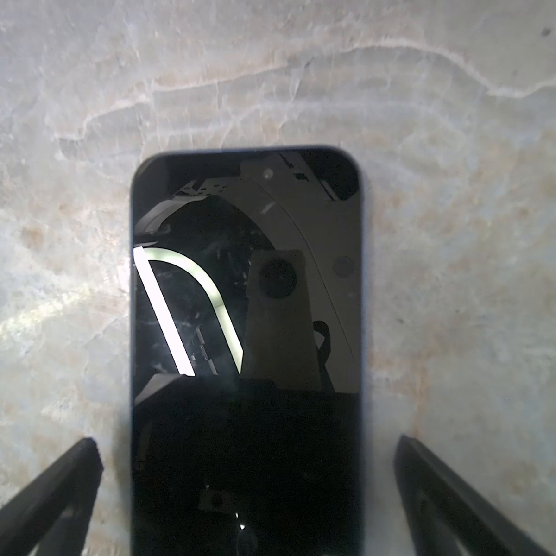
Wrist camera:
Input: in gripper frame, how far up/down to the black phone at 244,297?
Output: Up 0.038 m
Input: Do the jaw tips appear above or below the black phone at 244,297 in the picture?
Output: Below
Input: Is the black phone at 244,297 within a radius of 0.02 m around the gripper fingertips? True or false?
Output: False
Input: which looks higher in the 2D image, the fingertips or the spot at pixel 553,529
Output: The fingertips
